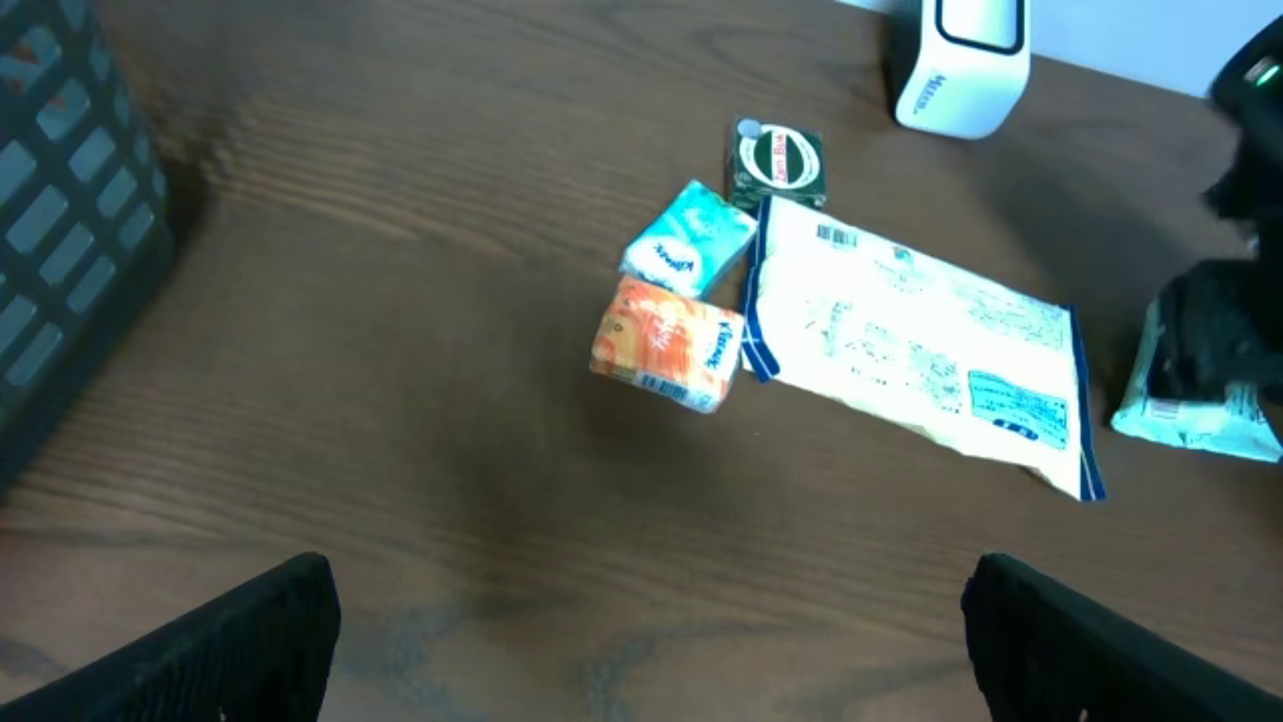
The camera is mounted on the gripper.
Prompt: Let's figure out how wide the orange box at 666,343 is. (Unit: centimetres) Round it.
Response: 7

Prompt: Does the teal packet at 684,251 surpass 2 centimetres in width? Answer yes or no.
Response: yes

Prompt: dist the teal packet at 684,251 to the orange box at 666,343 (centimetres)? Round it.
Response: 6

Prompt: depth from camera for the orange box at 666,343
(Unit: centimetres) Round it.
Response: 34

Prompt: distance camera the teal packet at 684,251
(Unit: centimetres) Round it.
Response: 37

